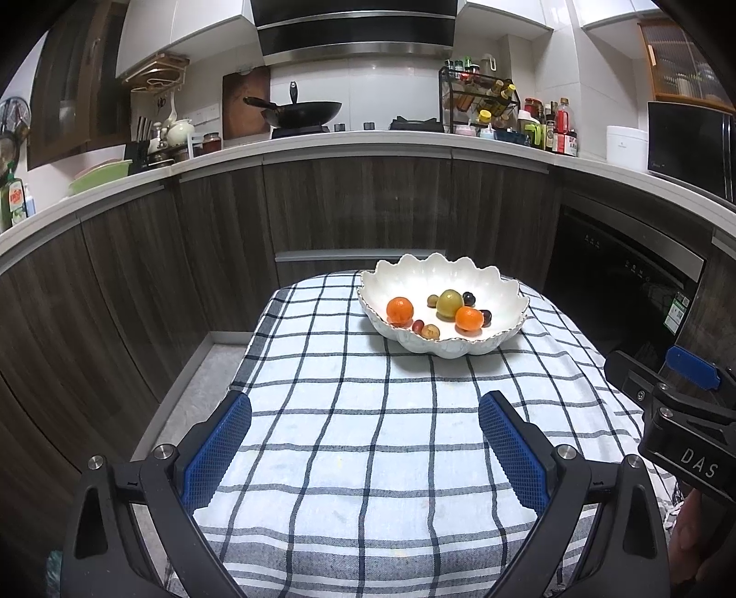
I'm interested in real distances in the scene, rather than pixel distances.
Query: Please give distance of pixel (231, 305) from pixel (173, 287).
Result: I'd say 10.0 in.
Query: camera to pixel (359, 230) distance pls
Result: 34.4 in, roughly.
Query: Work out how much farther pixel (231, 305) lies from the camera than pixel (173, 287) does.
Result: About 7.4 in.
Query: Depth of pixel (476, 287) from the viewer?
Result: Maybe 20.2 in.
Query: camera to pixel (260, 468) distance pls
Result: Around 9.8 in.
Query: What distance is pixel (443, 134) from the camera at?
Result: It's roughly 26.6 in from the lens.
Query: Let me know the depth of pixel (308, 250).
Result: 35.9 in or so.
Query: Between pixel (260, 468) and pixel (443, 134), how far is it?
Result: Best guess: 34.2 in.
